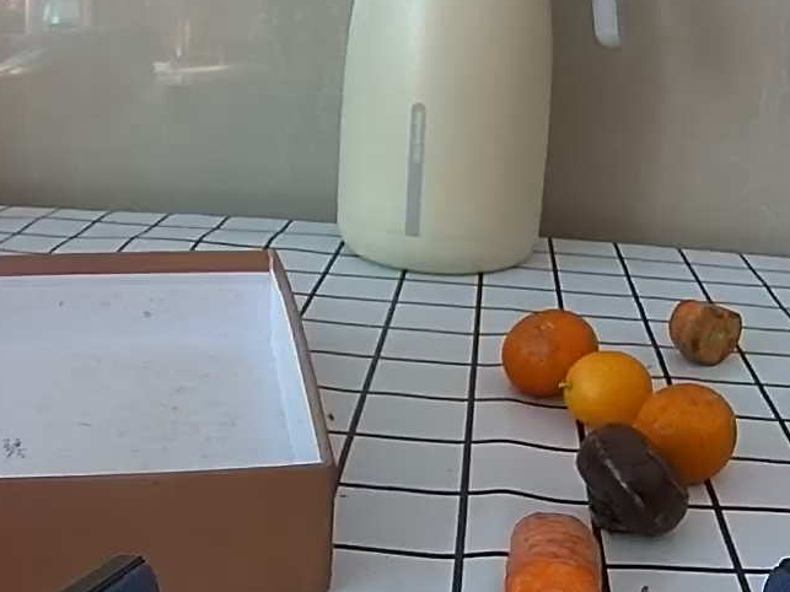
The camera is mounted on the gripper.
Is a rightward move in the image the correct choice for getting from the cream thermos jug to the dark round fruit at 632,463?
A. yes B. no
Answer:
A. yes
Assuming identical actual sizes, which would cover fewer pixels: the cream thermos jug or the dark round fruit at 632,463?
A. the dark round fruit B. the cream thermos jug
Answer:
B. the cream thermos jug
To reach the cream thermos jug starting at the dark round fruit at 632,463, which would be the wrong way to move in the image, right or left?
A. right B. left
Answer:
A. right
If pixels are streamed from the bottom row upward, does the cream thermos jug arrive before the dark round fruit at 632,463?
A. no B. yes
Answer:
A. no
If this photo were flipped upside down, would the carrot stub appear below the cream thermos jug?
A. no B. yes
Answer:
A. no
Would an on-camera flash light the cream thermos jug less strongly than the carrot stub?
A. no B. yes
Answer:
B. yes
